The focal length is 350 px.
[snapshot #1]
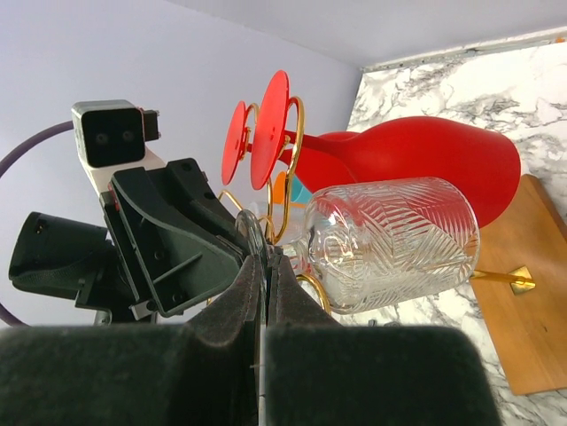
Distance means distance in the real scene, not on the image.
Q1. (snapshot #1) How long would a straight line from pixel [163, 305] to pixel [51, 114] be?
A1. Approximately 69.6 centimeters

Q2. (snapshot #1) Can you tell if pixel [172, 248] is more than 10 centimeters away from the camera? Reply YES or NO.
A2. YES

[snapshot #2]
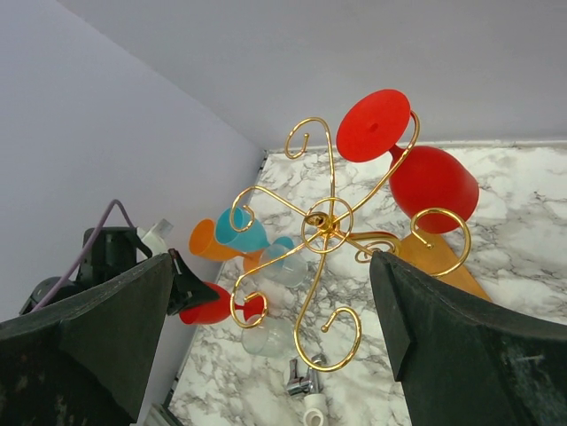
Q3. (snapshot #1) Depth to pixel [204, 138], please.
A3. Approximately 81.2 centimeters

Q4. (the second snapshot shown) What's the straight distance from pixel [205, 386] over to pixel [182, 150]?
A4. Approximately 56.4 centimeters

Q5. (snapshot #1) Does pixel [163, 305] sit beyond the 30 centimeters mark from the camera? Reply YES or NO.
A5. NO

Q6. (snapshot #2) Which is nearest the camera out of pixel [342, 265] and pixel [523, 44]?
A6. Pixel [523, 44]

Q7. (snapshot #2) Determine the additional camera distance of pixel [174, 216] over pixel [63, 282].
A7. Approximately 41.2 centimeters

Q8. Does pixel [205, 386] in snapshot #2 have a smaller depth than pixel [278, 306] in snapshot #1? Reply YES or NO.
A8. NO

